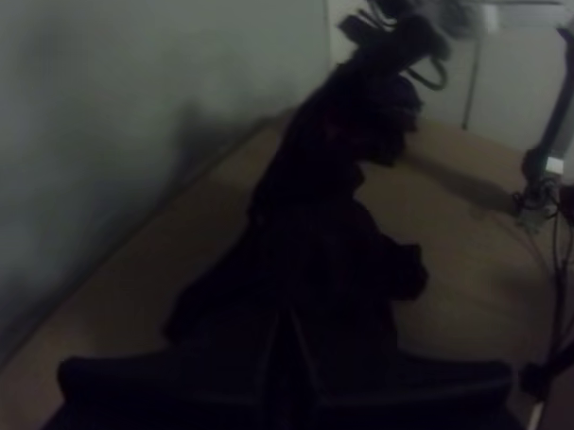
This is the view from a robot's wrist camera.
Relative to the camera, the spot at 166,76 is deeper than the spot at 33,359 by 26.7cm.
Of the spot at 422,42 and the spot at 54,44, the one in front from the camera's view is the spot at 422,42.
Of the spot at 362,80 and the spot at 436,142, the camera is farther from the spot at 436,142.
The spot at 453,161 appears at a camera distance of 68.3cm.
